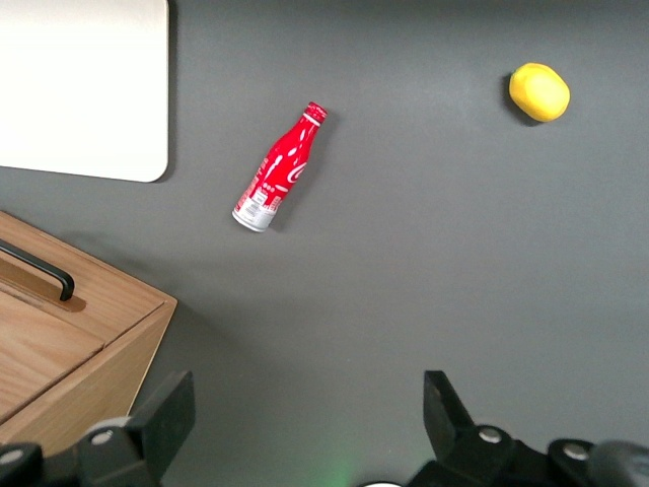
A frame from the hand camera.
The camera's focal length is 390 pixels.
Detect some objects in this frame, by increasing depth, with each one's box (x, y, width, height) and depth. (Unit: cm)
- wooden drawer cabinet: [0, 212, 176, 243], 41.0 cm
- yellow lemon: [509, 63, 61, 59], 47.3 cm
- red bottle: [232, 102, 96, 130], 50.7 cm
- silver laptop: [0, 0, 168, 182], 54.7 cm

